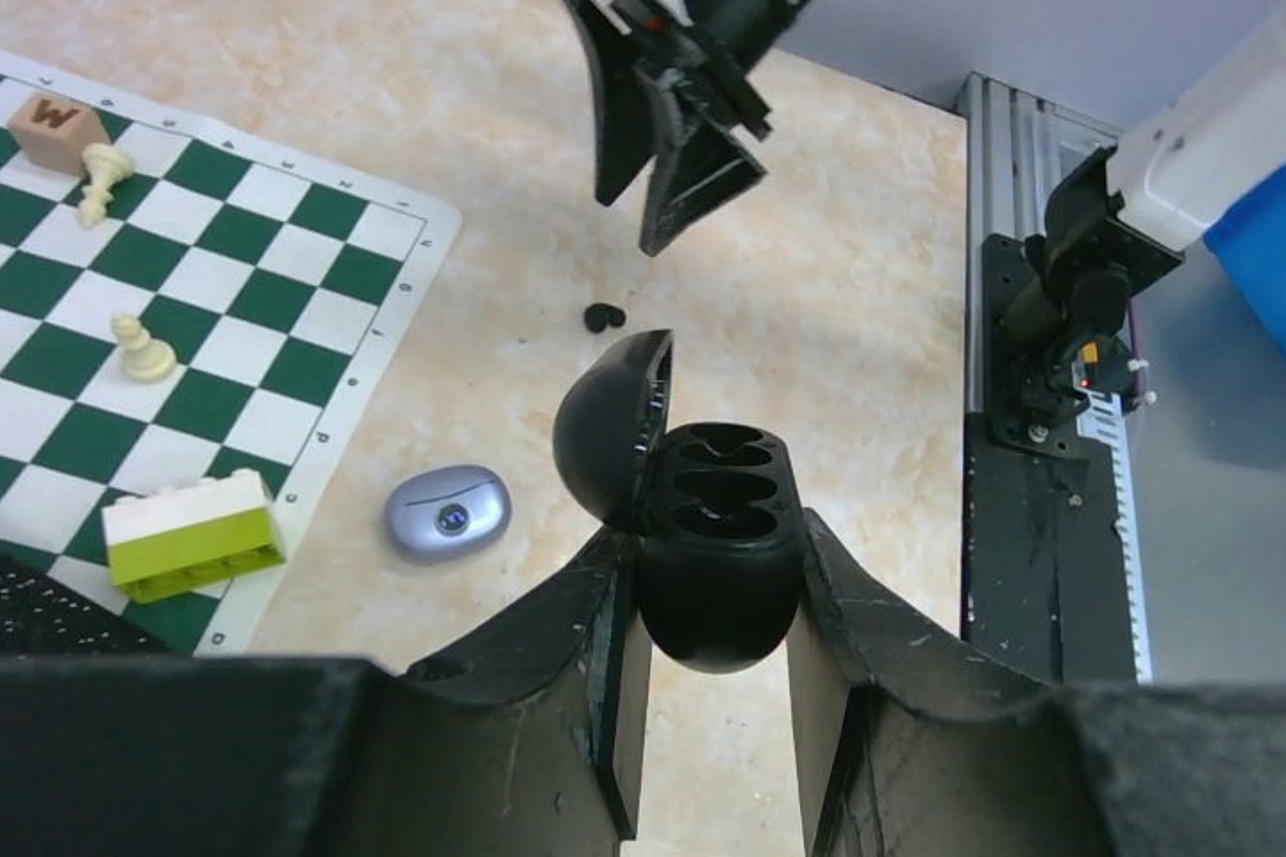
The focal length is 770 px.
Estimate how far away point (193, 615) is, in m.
0.362
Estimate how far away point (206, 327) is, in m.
0.428
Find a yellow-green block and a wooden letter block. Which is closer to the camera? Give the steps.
Yellow-green block: pixel (165, 563), depth ≈ 34.1 cm
Wooden letter block: pixel (54, 124), depth ≈ 42.9 cm
Compare the depths: 34.1 < 42.9
Closer to the camera: yellow-green block
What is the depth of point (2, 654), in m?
0.308
